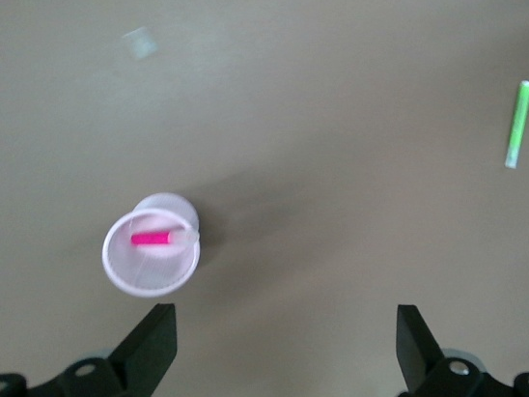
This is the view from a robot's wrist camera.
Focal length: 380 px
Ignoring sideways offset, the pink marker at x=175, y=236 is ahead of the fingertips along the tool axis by 283 millimetres.
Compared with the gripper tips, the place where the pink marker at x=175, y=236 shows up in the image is higher.
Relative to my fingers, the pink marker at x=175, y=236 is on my left.
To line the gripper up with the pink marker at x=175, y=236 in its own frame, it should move 155 millimetres left and 42 millimetres down.
